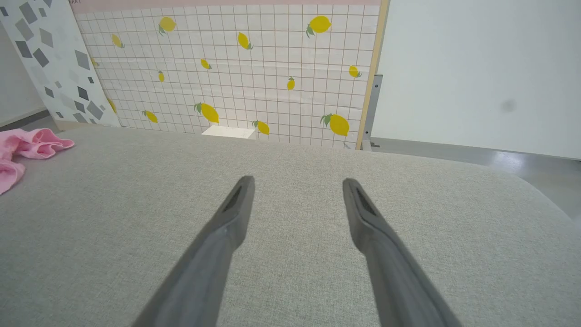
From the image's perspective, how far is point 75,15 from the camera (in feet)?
2.935

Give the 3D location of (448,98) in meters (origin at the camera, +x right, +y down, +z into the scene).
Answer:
(0.658, -0.264, 0.928)

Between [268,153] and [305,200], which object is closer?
[305,200]

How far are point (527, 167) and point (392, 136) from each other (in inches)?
24.86

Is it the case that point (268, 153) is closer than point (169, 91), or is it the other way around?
point (268, 153)

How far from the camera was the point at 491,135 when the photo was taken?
3.159 ft

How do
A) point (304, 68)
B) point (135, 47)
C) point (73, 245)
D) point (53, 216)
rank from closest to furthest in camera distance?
point (73, 245) < point (53, 216) < point (304, 68) < point (135, 47)

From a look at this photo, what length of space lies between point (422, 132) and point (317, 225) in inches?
38.29

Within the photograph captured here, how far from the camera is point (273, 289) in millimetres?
210

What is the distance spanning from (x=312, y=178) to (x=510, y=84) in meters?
1.022

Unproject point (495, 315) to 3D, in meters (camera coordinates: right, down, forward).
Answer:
(0.185, 0.140, 0.193)

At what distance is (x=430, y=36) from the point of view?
82.9cm

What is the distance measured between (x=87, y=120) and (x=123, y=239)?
1379 millimetres

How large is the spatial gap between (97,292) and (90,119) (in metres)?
1.410

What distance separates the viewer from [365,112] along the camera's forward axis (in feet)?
2.794

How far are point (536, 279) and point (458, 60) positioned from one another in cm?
90.1

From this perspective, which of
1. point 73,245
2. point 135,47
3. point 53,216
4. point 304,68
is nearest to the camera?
point 73,245

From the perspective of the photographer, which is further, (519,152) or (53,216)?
(519,152)

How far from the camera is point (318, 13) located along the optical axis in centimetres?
71.8

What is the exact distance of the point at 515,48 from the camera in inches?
30.90

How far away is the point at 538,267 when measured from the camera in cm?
23.0

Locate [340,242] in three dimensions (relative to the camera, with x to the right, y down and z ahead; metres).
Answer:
(0.055, 0.090, 0.250)

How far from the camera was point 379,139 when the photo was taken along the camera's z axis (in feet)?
3.580
